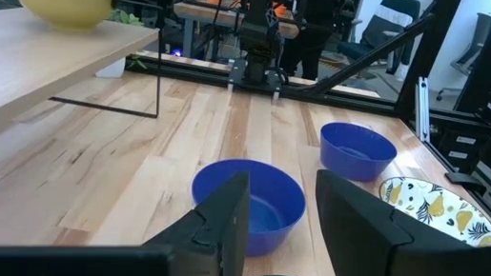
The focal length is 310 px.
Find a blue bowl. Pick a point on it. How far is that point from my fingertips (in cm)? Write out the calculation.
Where the fingertips would meet: pixel (286, 186), depth ≈ 11.0 cm
Blue bowl: pixel (358, 162), depth ≈ 45.5 cm
Forward = object depth - fingertip depth = 45.5 - 11.0 = 34.5 cm
Right of the fingertips ≈ 13.8 cm
Down from the fingertips ≈ 2.5 cm
Distance = √(forward² + right² + down²) = √(34.5² + 13.8² + 2.5²) = 37.2 cm
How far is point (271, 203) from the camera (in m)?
0.377
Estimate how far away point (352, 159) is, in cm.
45.7
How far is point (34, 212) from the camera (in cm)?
31.4
